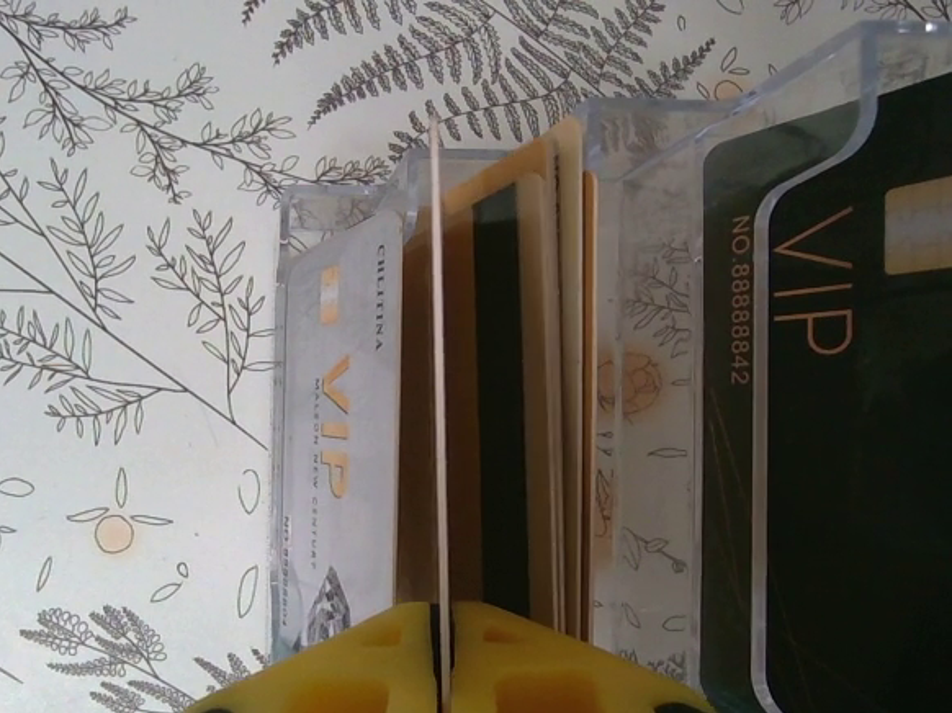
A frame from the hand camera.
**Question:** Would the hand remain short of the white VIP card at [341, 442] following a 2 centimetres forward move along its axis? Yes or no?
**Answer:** Yes.

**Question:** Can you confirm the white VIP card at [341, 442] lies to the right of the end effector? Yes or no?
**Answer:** No.

